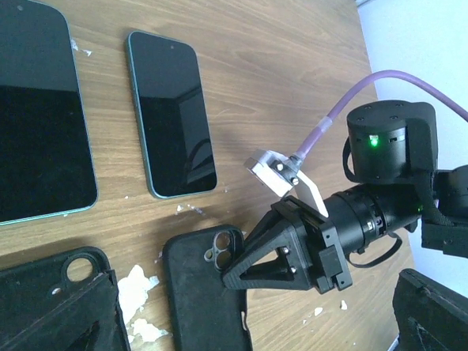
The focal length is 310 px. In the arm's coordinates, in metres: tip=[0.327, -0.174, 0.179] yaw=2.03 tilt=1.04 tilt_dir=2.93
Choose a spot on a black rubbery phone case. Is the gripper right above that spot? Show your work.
Black rubbery phone case: at (211, 336)
Where the gripper would land: (74, 282)
Error right in the image ≈ 0.117 m
Error up in the image ≈ -0.048 m
Image right, in the arm's axes = (cos(yaw), sin(yaw)) = (cos(2.03), sin(2.03)) = (-0.443, 0.896)
Image up, in the arm's axes = (-sin(yaw), cos(yaw)) = (-0.896, -0.443)
Move = error right × image right + error up × image up = 0.117 × (-0.443, 0.896) + (-0.048) × (-0.896, -0.443) = (-0.009, 0.126) m
Target = tip + move = (0.327, -0.174) + (-0.009, 0.126) = (0.318, -0.048) m
Length of the move = √((-0.009)² + 0.126²) = 0.126 m
Lined up (within 0.02 m)? 0.126 ≥ 0.02, so no
